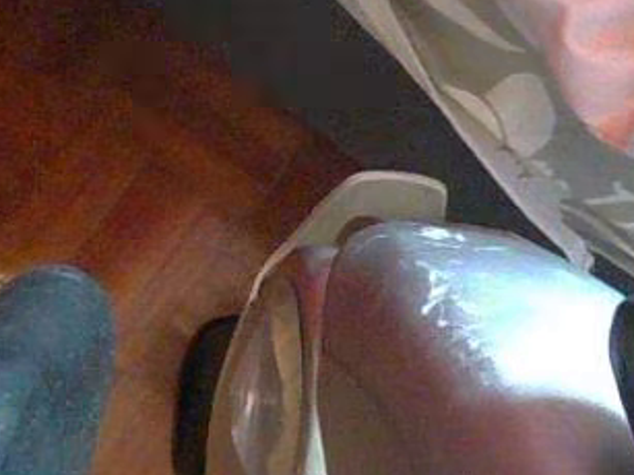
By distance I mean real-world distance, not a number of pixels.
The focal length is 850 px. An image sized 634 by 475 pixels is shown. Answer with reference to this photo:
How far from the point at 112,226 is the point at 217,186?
79 mm

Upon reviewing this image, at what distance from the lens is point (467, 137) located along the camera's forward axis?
1.150ft

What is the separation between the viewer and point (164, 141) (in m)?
0.58

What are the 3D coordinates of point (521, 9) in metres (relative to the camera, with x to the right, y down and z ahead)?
(0.055, -0.061, 0.226)

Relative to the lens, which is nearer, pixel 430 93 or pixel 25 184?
pixel 430 93

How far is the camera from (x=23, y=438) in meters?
0.07

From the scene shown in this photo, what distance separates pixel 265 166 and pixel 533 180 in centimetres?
28.4

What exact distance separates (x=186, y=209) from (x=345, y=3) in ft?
0.88

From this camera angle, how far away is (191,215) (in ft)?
1.91

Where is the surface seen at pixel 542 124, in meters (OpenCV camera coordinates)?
(0.084, -0.042, 0.311)

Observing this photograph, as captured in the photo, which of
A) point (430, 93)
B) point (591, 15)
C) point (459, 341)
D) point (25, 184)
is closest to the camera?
point (459, 341)

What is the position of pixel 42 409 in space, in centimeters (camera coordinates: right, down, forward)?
(-2.4, 1.5, 7.0)

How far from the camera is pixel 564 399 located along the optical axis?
4.12 inches

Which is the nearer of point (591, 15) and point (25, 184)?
point (591, 15)

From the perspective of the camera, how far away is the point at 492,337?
0.394ft

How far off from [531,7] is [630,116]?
1.53 inches

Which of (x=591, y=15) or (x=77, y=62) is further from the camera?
(x=77, y=62)

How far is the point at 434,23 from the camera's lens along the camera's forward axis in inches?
12.40

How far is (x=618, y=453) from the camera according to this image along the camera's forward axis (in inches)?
3.84

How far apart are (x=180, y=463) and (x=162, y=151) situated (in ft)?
0.72

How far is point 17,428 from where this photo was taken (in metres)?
0.07

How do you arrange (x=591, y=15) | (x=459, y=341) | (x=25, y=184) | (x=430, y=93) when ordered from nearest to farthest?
1. (x=459, y=341)
2. (x=591, y=15)
3. (x=430, y=93)
4. (x=25, y=184)
